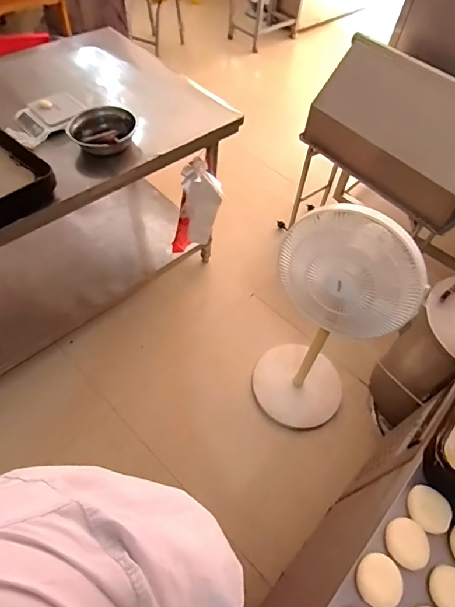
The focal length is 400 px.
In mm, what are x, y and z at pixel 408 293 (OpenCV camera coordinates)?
(374, -20, 825)

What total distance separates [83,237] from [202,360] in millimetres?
755

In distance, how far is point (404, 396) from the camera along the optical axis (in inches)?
53.08

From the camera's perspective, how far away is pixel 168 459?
128.6 centimetres

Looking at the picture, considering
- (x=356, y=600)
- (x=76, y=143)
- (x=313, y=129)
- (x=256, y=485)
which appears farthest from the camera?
(x=313, y=129)

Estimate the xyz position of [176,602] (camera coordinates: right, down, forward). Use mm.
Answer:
(-28, 163, 218)

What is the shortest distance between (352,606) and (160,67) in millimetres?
2168

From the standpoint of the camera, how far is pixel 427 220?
1342 mm

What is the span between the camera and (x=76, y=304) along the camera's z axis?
150.1 cm

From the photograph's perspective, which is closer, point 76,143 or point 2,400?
point 76,143

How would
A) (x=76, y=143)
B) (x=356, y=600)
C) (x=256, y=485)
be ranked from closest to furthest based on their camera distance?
(x=356, y=600) < (x=76, y=143) < (x=256, y=485)

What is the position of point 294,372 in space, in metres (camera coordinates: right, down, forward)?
(0.254, 0.261, 1.506)

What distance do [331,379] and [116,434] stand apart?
0.778m

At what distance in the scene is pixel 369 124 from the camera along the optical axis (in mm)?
1415

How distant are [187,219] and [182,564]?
1328mm

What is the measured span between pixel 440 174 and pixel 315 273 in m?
0.688

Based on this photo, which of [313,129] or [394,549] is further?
[313,129]

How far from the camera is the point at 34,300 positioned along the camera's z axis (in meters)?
1.462

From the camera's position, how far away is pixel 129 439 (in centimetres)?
130.7

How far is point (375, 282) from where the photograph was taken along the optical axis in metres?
0.840

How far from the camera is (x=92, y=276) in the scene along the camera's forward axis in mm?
1533

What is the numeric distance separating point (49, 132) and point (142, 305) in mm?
708
